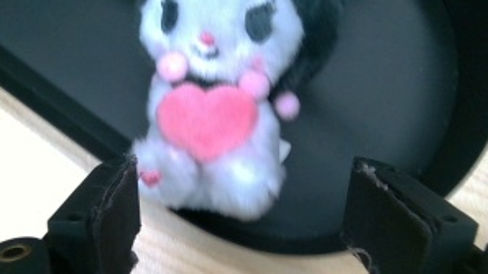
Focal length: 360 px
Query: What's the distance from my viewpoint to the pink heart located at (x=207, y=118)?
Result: About 11.1 centimeters.
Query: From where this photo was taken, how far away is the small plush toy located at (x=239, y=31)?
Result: 11.3 centimeters from the camera.
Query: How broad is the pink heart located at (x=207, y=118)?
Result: 2.8 centimeters
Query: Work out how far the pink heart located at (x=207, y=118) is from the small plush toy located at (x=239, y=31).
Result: I get 3.0 centimeters.
